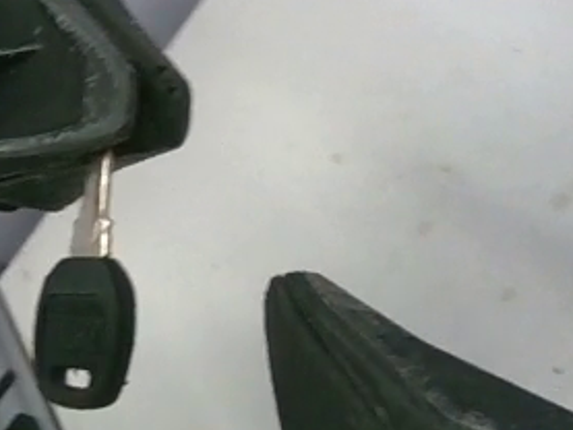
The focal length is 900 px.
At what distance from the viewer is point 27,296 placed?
66.4cm

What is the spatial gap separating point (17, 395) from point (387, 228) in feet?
0.971

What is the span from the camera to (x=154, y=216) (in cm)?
60.6

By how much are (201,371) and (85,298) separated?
0.363 meters

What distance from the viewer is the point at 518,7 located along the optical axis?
48.3 centimetres

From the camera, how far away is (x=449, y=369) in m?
0.103

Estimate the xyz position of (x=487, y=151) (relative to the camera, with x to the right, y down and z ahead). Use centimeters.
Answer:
(9.3, -3.1, 45.8)

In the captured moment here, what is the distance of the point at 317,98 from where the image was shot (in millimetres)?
551

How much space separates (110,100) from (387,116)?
0.361 metres

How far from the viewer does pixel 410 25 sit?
0.527 m

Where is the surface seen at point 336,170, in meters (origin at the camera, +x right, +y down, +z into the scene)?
(0.025, -0.025, 0.516)

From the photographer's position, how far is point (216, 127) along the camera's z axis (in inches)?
23.81

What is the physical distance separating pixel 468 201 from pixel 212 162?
195mm

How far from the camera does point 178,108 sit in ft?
0.540

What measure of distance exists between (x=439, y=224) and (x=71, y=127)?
0.312 metres

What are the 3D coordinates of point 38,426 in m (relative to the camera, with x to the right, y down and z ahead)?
(-0.162, 0.139, 0.574)

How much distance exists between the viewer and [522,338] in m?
0.404
